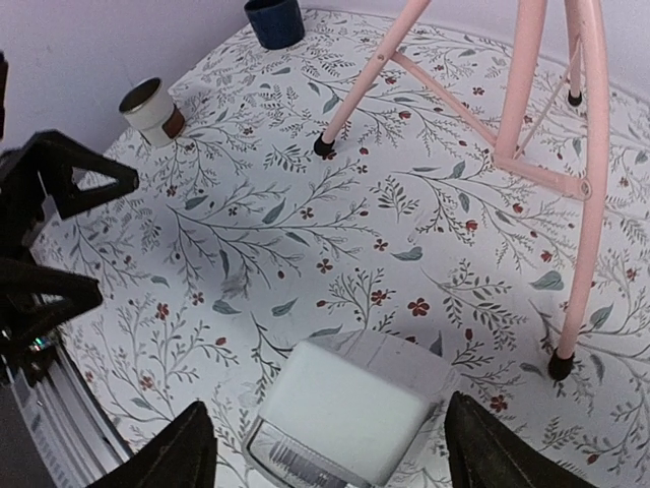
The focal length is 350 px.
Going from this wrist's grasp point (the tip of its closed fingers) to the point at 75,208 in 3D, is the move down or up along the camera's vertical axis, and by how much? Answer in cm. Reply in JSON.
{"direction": "up", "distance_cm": 7.6}

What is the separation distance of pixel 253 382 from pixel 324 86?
380 millimetres

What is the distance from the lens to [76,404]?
29.7 cm

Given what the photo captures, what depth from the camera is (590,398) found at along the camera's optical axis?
0.673 ft

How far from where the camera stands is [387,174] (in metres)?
0.351

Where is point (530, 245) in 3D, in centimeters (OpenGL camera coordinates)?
(18.7, -0.3, -28.0)

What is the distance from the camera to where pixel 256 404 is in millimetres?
268

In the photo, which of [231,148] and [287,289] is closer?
[287,289]

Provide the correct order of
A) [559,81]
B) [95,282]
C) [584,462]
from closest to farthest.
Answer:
1. [95,282]
2. [584,462]
3. [559,81]

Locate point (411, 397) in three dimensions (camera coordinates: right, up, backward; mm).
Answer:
(21, -38, -77)

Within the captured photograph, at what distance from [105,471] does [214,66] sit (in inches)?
25.00

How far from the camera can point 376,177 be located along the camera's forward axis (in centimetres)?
35.3

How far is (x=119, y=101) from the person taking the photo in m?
0.554

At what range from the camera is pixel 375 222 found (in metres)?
0.328

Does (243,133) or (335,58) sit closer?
(243,133)

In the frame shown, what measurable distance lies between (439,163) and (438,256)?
10.9 cm

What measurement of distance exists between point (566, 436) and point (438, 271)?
0.182 metres

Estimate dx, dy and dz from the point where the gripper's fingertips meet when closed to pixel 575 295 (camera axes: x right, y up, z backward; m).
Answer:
(0.160, 0.018, -0.090)

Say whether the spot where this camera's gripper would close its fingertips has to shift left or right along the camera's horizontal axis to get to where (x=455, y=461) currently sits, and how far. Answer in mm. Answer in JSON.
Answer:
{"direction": "right", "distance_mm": 37}

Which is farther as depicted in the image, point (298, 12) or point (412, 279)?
point (298, 12)

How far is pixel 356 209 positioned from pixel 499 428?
28.1 centimetres

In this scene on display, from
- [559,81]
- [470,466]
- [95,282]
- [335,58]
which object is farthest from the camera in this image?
[335,58]

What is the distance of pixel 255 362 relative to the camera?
0.286 m

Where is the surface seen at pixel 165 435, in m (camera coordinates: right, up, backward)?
(-0.040, -0.048, -0.070)

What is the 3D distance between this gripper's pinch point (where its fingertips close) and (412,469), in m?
0.184

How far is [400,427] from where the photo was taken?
0.242 feet
